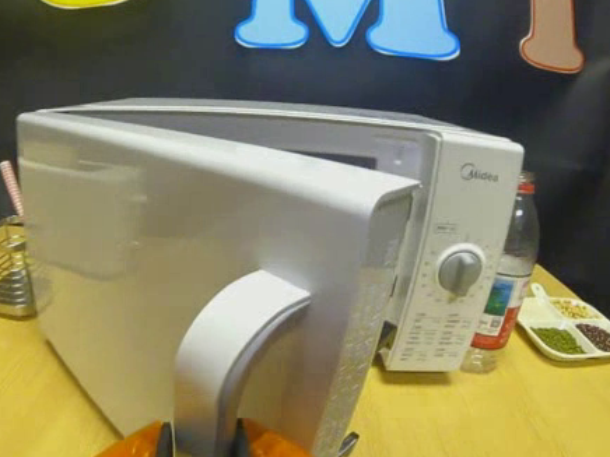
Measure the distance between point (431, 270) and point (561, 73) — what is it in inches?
22.41

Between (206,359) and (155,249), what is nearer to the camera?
(206,359)

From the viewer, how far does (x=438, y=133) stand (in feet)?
1.059

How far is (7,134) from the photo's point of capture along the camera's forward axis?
2.264 feet

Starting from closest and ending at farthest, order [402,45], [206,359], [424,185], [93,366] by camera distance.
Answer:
[206,359] < [93,366] < [424,185] < [402,45]

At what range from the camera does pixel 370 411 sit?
1.154 feet

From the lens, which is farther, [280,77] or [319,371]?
[280,77]

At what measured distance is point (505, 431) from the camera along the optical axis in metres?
0.331

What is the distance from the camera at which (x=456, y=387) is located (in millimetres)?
391

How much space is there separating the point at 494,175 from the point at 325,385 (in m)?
0.260

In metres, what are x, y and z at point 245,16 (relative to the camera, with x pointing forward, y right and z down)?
(0.653, -0.077, -0.388)

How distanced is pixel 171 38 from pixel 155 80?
8.5 centimetres

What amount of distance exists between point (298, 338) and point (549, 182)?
73.0 cm

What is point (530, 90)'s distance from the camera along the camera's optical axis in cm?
66.6

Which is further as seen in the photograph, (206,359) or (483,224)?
(483,224)

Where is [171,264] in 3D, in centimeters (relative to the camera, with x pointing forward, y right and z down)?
(17.1, -5.1, 1.6)

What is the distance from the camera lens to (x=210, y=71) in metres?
0.683

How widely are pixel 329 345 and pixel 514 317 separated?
354mm

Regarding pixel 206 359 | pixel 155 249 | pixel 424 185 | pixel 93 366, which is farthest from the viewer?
pixel 424 185

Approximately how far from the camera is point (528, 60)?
650 mm

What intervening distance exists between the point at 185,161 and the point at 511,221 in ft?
1.053

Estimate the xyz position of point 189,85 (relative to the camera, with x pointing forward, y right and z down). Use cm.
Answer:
(69.1, -17.6, -26.7)

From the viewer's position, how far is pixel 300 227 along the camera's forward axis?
0.127 metres
